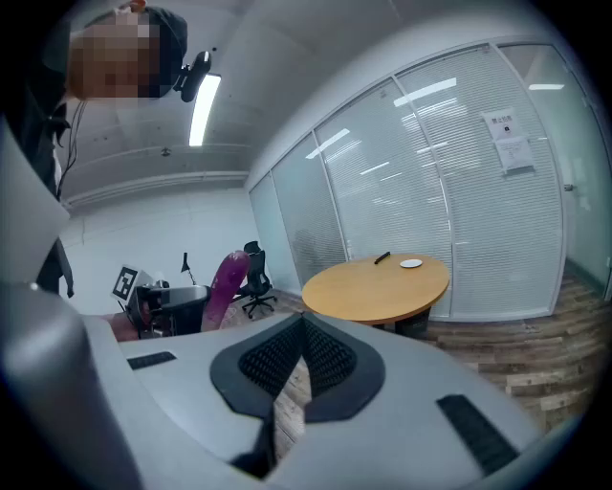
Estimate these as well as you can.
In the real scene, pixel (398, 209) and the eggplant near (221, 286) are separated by 145 centimeters, point to point.
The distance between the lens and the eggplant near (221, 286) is 21 centimeters.
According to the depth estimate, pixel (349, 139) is 132 centimeters from the camera.
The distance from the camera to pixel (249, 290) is 218 centimeters.
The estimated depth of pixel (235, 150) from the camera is 288 centimeters.
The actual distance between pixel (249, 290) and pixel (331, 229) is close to 160 centimeters.
